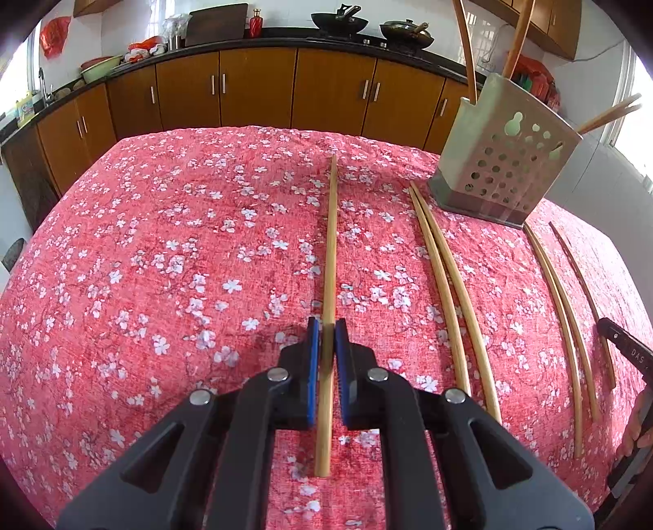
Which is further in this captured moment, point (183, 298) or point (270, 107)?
point (270, 107)

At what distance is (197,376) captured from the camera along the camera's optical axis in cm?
10.2

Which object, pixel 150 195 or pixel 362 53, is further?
pixel 362 53

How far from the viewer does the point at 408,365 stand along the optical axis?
0.394 ft

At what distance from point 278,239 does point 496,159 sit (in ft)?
0.641

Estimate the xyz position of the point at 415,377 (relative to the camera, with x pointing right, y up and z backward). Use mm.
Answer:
(47, -58, -116)

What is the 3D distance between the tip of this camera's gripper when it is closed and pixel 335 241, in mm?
62

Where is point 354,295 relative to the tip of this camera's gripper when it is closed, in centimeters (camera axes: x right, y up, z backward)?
(1.7, 1.8, -1.3)

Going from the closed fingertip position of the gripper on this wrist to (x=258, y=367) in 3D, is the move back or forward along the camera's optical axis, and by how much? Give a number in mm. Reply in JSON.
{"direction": "back", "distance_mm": 20}

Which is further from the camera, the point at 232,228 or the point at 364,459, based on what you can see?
the point at 232,228

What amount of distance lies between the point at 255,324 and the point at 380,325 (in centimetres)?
6.7

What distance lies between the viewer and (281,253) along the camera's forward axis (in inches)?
6.15

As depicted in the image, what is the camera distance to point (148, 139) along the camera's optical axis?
9.91 inches

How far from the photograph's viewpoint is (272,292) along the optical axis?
138 mm

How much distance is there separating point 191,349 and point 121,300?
6.2 centimetres

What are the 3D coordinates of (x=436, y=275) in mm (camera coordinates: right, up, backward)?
(75, -6, -160)

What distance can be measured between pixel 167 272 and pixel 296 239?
0.088 meters

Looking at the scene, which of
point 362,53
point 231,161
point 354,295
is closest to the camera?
point 354,295

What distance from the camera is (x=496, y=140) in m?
0.153

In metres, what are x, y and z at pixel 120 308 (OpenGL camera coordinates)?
(-0.124, -0.025, -0.113)

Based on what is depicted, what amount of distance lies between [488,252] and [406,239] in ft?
0.278

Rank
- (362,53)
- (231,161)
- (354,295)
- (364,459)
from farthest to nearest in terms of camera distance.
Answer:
(362,53) > (231,161) > (354,295) > (364,459)

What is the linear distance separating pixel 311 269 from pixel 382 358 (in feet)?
0.217

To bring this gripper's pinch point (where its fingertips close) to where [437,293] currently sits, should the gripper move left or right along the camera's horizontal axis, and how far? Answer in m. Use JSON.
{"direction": "right", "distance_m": 0.074}

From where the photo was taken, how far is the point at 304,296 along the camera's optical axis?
139 millimetres

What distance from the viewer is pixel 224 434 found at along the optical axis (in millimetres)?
61

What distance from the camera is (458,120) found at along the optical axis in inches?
6.94
